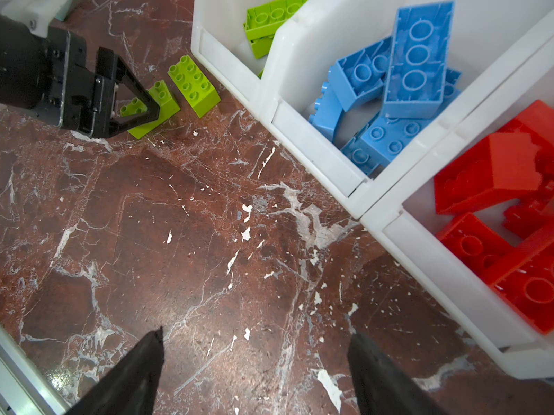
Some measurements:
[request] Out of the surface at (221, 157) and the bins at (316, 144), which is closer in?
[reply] The bins at (316, 144).
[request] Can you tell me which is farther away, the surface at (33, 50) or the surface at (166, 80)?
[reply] The surface at (166, 80).
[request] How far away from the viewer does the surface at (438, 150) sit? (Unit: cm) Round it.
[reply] Roughly 14 cm.
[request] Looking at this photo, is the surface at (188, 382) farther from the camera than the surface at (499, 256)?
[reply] Yes.
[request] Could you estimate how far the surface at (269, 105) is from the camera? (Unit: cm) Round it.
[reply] Roughly 20 cm.
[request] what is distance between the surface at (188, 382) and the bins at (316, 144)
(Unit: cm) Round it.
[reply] Roughly 22 cm.
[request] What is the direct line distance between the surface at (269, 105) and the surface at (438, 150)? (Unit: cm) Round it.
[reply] Roughly 13 cm.
